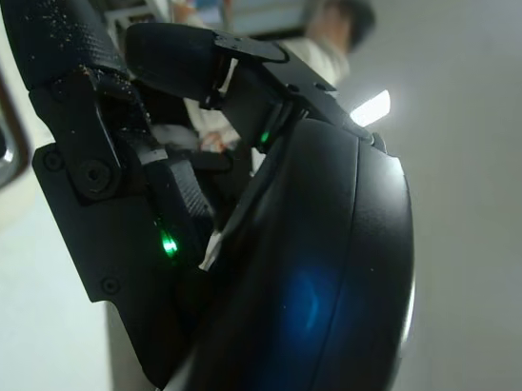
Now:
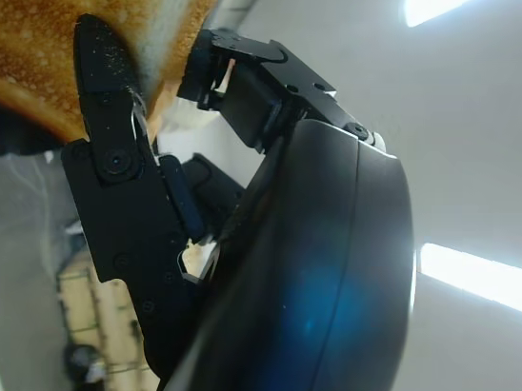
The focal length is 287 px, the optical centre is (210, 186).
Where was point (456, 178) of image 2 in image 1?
out of view
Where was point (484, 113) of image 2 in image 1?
out of view
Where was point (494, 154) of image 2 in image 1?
out of view
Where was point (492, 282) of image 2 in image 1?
out of view
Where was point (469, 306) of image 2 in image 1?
out of view
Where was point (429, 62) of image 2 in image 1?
out of view
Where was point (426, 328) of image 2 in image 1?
out of view
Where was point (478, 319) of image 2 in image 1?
out of view
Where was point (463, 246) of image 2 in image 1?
out of view
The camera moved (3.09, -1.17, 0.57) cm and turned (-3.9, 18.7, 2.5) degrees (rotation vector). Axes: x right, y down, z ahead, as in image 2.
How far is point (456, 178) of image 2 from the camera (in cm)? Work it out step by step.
Same point in image 1: out of view, so can't triangulate
Depth by eye ≈ 224.1 cm
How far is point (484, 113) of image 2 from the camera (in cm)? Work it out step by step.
Same point in image 1: out of view, so can't triangulate
Depth by eye ≈ 210.6 cm
